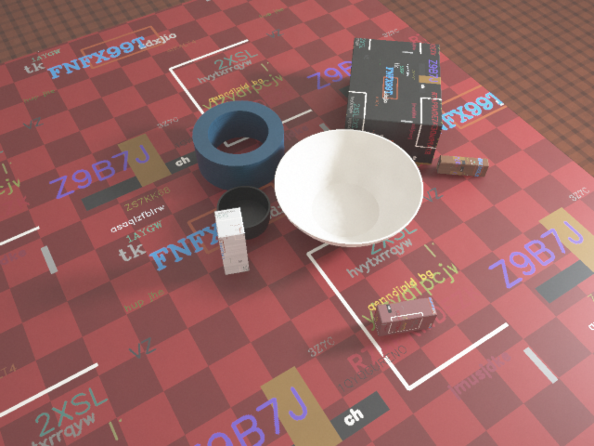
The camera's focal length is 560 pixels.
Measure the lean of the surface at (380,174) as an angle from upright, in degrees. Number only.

46

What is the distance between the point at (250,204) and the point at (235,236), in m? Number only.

0.116

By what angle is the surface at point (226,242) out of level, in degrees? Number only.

90

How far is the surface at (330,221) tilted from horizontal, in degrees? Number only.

0

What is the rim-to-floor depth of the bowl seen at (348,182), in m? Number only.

0.050

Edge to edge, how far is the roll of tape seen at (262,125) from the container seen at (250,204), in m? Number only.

0.013

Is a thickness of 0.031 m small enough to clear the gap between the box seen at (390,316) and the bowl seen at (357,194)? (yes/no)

Yes

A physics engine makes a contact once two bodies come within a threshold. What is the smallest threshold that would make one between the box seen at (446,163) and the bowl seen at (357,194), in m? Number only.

0.061

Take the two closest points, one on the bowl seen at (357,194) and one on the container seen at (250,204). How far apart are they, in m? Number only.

0.018

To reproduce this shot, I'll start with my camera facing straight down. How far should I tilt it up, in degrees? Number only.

36

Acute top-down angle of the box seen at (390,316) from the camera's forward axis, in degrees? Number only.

80

